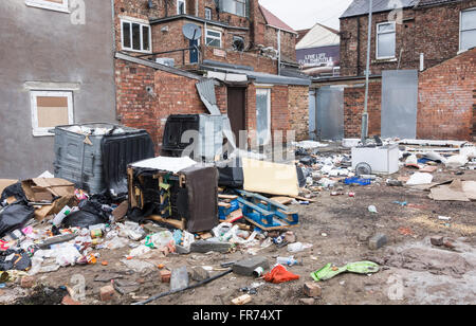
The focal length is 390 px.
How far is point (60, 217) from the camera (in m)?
5.94
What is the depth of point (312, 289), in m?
3.65
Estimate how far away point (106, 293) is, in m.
3.75
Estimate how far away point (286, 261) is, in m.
4.55
